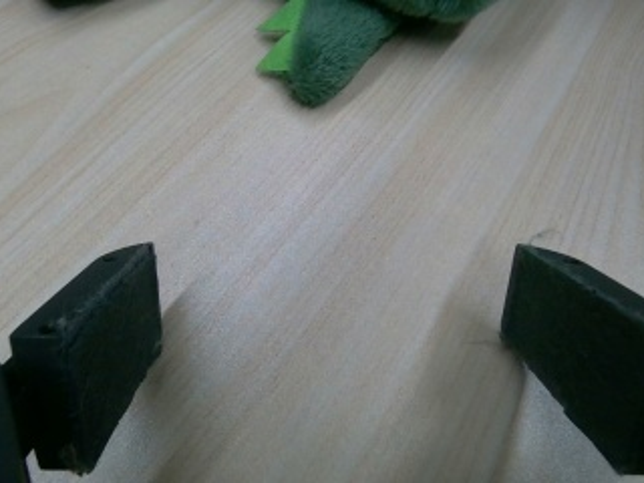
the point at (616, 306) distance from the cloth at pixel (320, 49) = 10cm.
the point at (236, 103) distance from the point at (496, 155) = 8cm.
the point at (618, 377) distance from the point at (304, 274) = 7cm.
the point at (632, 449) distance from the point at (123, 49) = 17cm.
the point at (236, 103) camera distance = 14cm.
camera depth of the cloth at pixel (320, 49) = 13cm.
